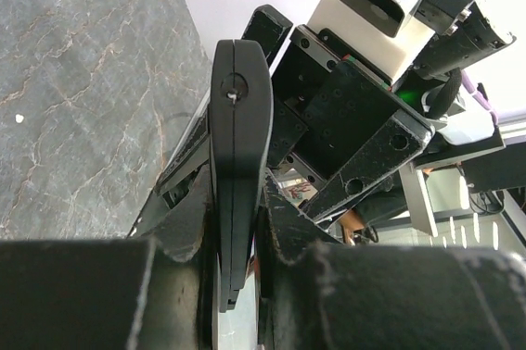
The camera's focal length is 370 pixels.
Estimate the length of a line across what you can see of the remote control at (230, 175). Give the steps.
Real span ≈ 1.2 cm
Opposite edges: (211, 175), (263, 175)
Apparent span = 263 − 211 = 52 px
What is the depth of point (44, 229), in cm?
26.6
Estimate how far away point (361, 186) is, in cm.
19.1
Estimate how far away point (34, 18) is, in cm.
30.5
